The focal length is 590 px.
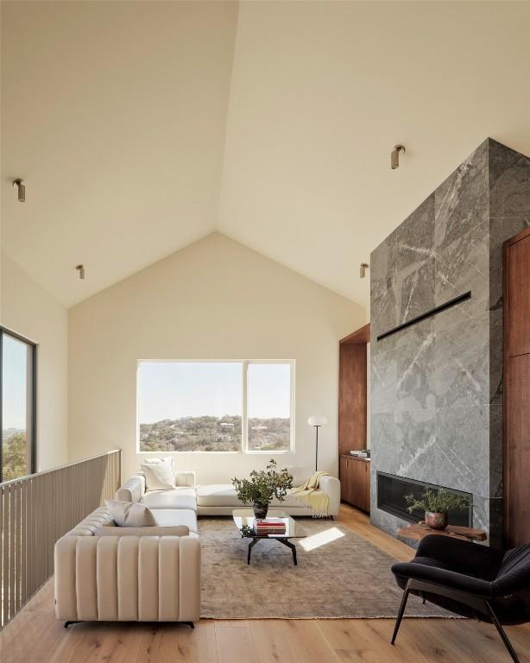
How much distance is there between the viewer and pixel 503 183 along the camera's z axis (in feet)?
14.3

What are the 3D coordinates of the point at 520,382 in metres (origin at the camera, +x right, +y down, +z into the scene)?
(1.75, 0.35, 4.02)

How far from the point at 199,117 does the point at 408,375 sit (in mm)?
3217

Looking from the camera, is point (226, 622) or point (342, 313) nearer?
point (226, 622)

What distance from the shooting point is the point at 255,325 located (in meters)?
9.15

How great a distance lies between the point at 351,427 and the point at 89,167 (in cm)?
568

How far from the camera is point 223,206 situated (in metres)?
8.18

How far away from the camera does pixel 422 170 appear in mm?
5137

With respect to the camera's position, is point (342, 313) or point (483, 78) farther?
point (342, 313)

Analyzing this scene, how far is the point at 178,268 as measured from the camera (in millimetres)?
9164

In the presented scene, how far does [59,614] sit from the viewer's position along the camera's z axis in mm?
3564

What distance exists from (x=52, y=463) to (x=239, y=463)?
269 centimetres

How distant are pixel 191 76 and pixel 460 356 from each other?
3.14 meters

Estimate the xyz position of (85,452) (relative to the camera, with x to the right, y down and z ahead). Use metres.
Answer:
(-2.70, 1.83, 8.82)

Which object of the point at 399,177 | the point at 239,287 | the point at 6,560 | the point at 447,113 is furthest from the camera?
the point at 239,287

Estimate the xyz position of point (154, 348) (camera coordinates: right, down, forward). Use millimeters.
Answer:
(-1712, 260, 9047)

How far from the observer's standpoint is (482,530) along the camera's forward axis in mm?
4266

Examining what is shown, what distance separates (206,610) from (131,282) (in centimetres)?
601

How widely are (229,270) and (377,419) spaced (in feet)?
11.8

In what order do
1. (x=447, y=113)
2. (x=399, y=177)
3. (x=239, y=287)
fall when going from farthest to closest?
(x=239, y=287), (x=399, y=177), (x=447, y=113)

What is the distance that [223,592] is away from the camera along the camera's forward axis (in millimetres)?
4367

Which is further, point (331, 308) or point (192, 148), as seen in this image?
point (331, 308)

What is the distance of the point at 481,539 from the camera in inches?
162
